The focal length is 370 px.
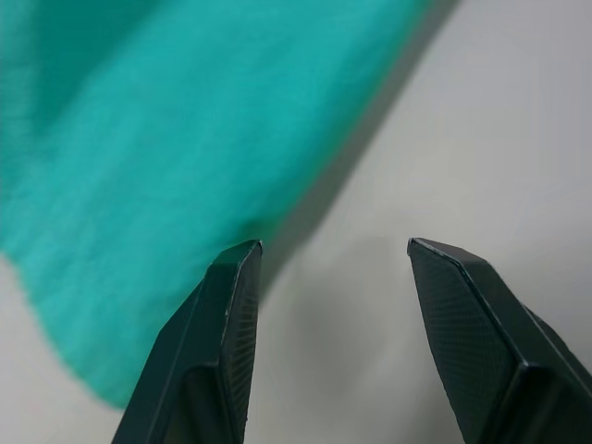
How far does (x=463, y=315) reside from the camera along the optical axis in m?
0.069

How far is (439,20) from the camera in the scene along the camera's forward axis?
112 millimetres

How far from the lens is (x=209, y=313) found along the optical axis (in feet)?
0.213

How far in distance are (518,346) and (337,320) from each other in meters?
0.065

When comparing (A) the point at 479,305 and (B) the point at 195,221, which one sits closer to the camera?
(A) the point at 479,305

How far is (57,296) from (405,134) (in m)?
0.134

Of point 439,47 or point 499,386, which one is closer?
point 499,386

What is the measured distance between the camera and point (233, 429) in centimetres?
6.5

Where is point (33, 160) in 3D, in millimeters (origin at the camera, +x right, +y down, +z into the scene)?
(-101, -24, 141)

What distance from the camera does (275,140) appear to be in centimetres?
10.8

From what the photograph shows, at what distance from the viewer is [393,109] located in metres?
0.115

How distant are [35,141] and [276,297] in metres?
0.112

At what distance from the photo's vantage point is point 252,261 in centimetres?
8.4

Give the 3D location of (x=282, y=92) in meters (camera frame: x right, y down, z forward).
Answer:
(-0.003, -0.038, 0.107)

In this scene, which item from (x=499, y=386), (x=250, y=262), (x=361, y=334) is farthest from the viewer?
(x=361, y=334)

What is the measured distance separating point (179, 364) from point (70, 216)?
98 mm

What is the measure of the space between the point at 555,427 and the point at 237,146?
91mm

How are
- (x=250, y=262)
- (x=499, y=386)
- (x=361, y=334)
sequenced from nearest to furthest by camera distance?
(x=499, y=386)
(x=250, y=262)
(x=361, y=334)

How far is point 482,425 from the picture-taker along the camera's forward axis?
64 mm

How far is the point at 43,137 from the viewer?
0.141 metres

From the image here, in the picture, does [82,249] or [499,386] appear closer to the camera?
[499,386]

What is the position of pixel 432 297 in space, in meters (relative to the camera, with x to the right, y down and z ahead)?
(0.032, 0.018, 0.084)

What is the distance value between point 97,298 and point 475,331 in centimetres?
11.5
